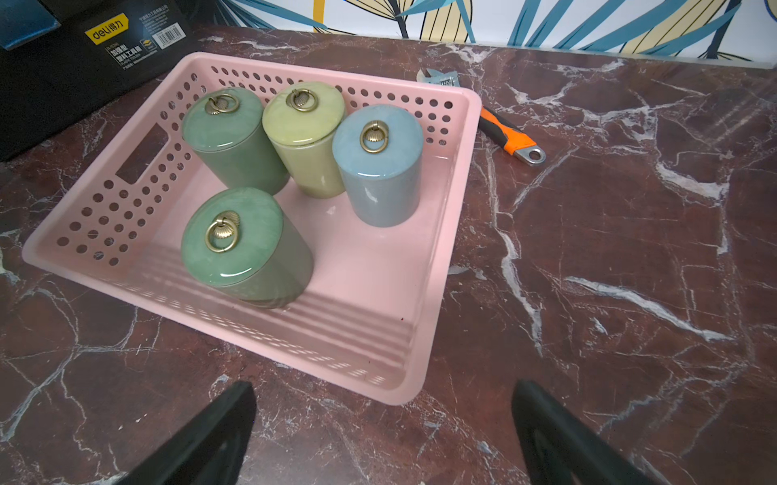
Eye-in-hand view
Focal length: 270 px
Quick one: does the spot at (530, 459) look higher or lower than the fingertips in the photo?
lower
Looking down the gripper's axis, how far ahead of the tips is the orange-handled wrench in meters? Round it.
roughly 0.28 meters
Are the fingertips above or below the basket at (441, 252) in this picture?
below
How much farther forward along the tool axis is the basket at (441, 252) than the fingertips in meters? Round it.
roughly 0.11 meters
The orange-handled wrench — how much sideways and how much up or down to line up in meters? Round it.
0.14 meters right, 0.05 meters up
